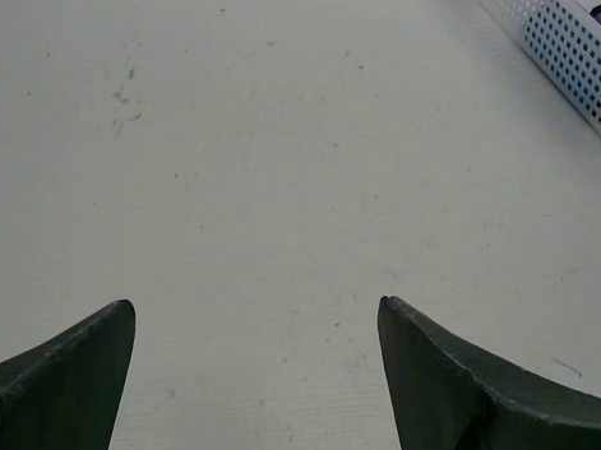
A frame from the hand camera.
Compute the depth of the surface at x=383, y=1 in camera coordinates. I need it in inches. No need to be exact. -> Approximately 25 in.
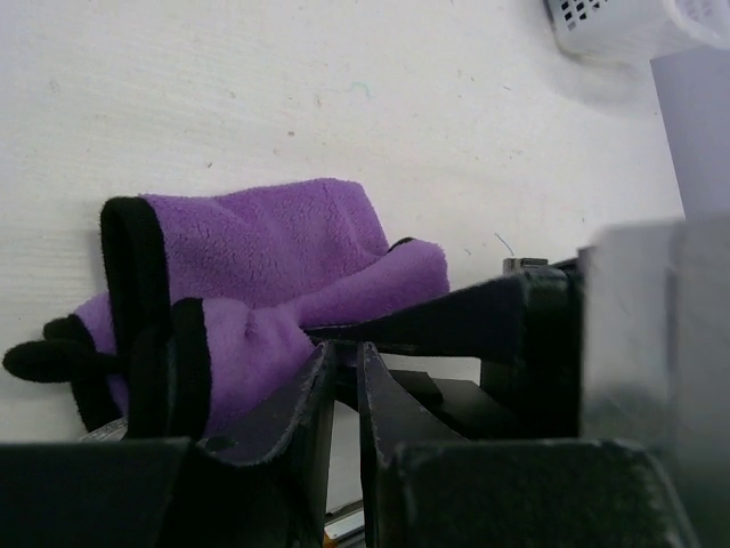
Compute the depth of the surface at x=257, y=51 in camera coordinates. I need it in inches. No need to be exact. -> Approximately 9 in.
